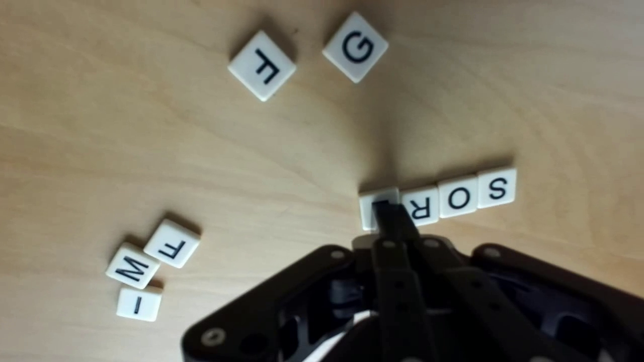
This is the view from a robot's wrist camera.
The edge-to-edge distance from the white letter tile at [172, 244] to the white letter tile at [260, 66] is 6.8 cm.
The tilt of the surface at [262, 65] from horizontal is 1 deg.
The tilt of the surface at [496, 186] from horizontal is 2 deg.
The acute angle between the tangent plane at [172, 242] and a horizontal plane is 5 deg.
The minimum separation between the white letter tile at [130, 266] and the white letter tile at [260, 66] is 9.0 cm.
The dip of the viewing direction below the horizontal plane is 64 deg.
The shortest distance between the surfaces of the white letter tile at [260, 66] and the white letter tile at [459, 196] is 8.3 cm.
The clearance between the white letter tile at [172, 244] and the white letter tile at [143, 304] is 1.8 cm.
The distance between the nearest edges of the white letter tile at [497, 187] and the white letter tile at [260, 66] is 9.5 cm.
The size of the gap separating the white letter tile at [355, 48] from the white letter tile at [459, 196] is 6.2 cm.
